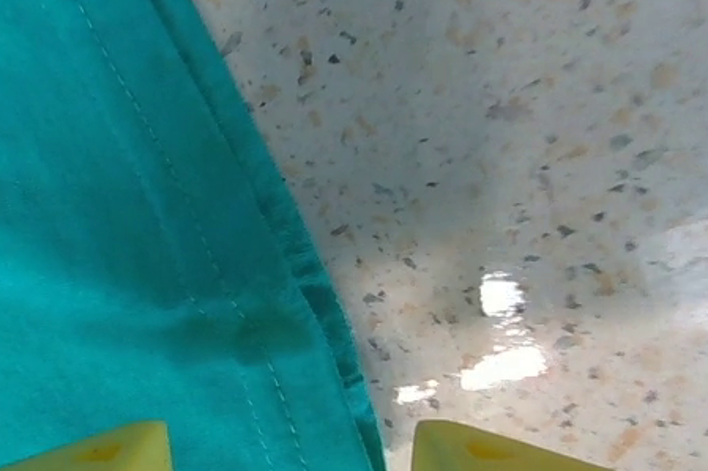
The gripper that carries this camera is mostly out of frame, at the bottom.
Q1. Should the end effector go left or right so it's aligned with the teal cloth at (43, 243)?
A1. left

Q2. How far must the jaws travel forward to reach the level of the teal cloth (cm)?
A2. 2.9 centimetres

